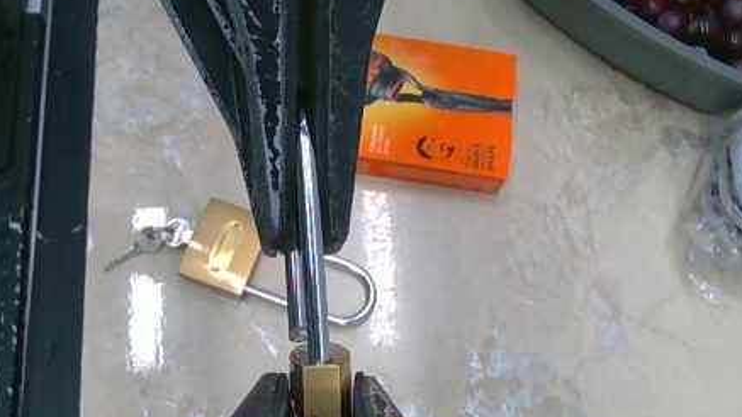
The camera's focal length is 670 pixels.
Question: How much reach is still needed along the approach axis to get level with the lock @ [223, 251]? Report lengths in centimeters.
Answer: About 22 cm along the axis.

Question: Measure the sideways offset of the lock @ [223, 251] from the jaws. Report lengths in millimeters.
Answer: It comes to 67 mm to the left.

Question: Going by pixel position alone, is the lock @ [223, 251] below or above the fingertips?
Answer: The lock @ [223, 251] appears above the fingertips in the photo.

